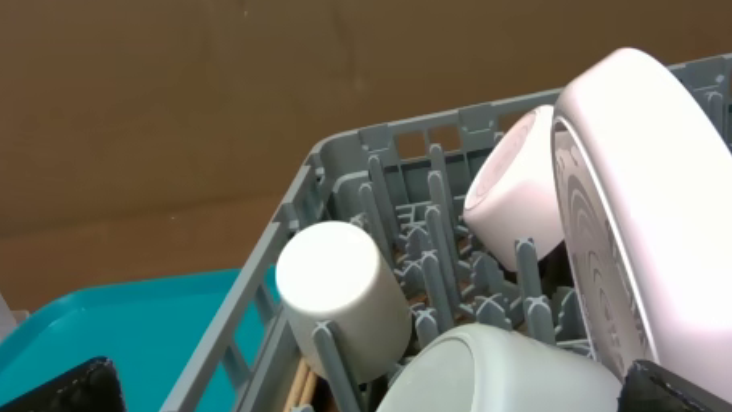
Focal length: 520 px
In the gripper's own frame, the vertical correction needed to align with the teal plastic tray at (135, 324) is 9 in down.
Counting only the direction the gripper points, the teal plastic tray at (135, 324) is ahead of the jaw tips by 12 in.
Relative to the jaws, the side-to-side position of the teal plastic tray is 9 in to the left.
